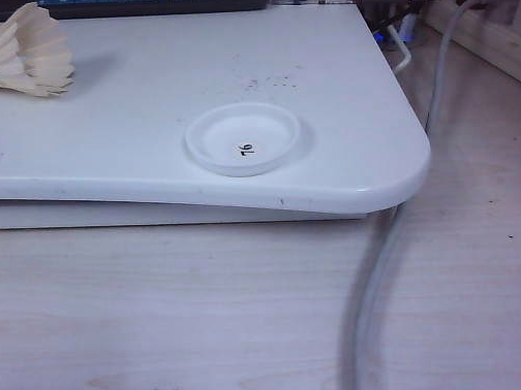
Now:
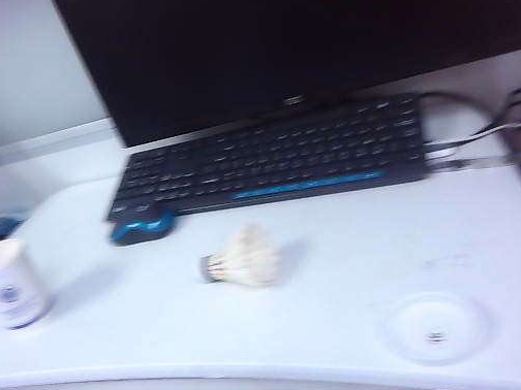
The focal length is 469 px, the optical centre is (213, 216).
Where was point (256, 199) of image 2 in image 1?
[61, 10]
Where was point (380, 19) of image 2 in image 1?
out of view
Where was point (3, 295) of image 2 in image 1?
out of view
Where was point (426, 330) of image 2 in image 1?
[235, 141]
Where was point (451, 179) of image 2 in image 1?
[292, 12]
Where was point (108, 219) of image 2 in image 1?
out of view
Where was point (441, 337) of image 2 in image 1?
[252, 149]
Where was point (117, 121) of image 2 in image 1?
out of view
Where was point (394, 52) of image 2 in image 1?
out of view
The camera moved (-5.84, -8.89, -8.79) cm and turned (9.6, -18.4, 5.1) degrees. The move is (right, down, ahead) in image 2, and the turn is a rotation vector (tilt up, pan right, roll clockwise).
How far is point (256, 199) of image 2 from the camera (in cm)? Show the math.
Same point in image 1: (61, 10)
Lens distortion: small
Without the rotation = (61, 10) rotated by (-9.6, 18.4, -5.1) degrees = (208, 113)
Disparity in y = 113 - 199 = -86 px
Pixels from centre = 113 - 216 = -103 px
Depth = (focal length × move down - pixels from centre × move ahead) / disparity = (469 × (-8.89) - (-103) × (-8.79)) / (-86) = (-4169.41 - 905.37) / (-86) = -5074.78 / (-86) = 59.0 cm
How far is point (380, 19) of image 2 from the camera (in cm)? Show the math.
Same point in image 1: out of view, so can't triangulate
Depth ≈ 52.8 cm
